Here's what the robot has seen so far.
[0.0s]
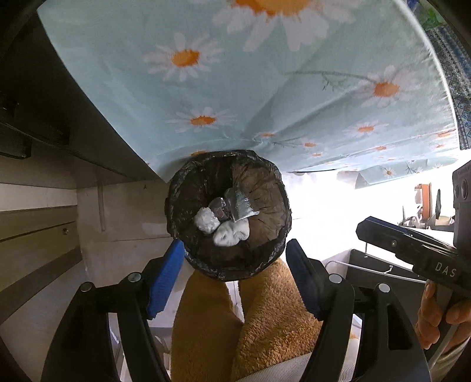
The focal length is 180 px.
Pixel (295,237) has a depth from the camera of 101.7 centimeters.
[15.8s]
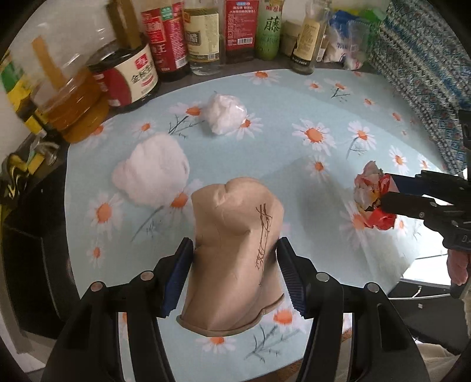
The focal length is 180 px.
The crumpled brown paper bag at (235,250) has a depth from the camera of 8.2 centimeters.
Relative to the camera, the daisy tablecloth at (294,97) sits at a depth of 26.0 centimeters.
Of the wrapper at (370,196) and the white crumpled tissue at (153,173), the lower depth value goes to the wrapper.
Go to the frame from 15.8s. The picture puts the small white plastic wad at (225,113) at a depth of 19.6 centimeters.
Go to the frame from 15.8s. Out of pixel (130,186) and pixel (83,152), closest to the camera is pixel (130,186).
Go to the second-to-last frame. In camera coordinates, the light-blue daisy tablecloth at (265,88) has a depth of 10.3 centimeters.
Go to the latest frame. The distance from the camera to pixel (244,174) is 21.1 centimeters.
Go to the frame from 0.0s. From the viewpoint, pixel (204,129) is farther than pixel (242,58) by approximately 11.0 centimeters.
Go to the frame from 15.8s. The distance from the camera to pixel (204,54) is 22.2 centimeters.
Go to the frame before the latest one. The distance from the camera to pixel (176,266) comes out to 9.6 centimeters.
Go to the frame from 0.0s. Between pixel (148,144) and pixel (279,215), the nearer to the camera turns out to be pixel (148,144).
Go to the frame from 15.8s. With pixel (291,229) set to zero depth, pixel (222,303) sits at -11.8 centimeters.
